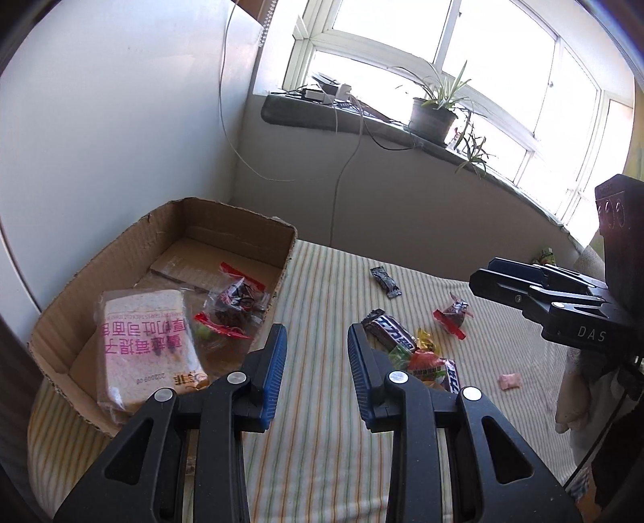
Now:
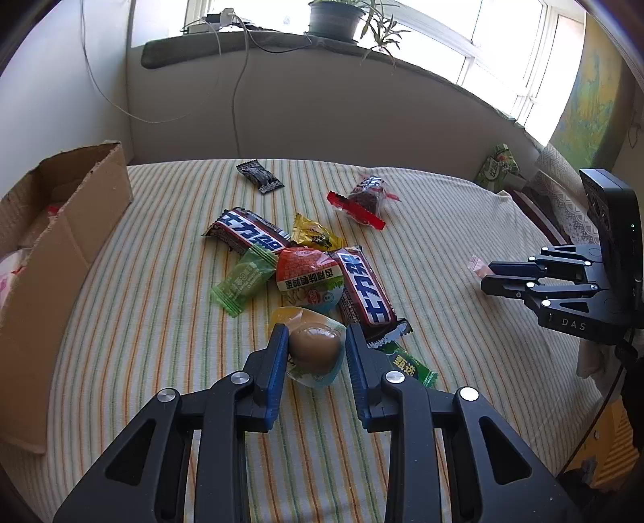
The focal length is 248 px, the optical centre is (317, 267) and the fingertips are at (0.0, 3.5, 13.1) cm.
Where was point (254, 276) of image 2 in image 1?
[399, 364]
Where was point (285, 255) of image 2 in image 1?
[416, 355]
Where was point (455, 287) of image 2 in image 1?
[496, 380]
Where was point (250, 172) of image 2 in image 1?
[381, 278]
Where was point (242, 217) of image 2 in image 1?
[390, 322]
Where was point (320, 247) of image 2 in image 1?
[431, 351]
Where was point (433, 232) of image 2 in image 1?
[489, 342]
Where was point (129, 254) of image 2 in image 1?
[300, 325]
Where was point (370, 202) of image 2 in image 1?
[459, 320]
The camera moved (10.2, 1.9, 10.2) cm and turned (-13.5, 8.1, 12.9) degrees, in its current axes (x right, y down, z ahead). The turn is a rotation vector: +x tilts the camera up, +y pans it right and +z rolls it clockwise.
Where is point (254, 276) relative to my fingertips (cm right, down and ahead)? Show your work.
In image 1: (399, 364)
Lens distortion: too large to triangulate
Depth ~ 15.1 cm
Right of the camera = (x - centre x) * depth / focal length = (254 - 317) * 15.1 / 248 = -3.8 cm
Down from the camera = (y - centre y) * depth / focal length = (276 - 267) * 15.1 / 248 = 0.5 cm
Offset = (right, down, depth) - fingertips = (-3.8, 0.5, 15.1) - (0.0, 3.5, 13.1) = (-3.8, -3.0, 2.0) cm
Between the fingers? no
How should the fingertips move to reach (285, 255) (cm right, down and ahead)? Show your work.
In image 1: (416, 355)
Lens distortion: too large to triangulate
Depth ~ 15.2 cm
Right of the camera = (x - centre x) * depth / focal length = (285 - 317) * 15.2 / 248 = -2.0 cm
Down from the camera = (y - centre y) * depth / focal length = (255 - 267) * 15.2 / 248 = -0.7 cm
Offset = (right, down, depth) - fingertips = (-2.0, -0.7, 15.2) - (0.0, 3.5, 13.1) = (-2.0, -4.2, 2.1) cm
Between the fingers? no
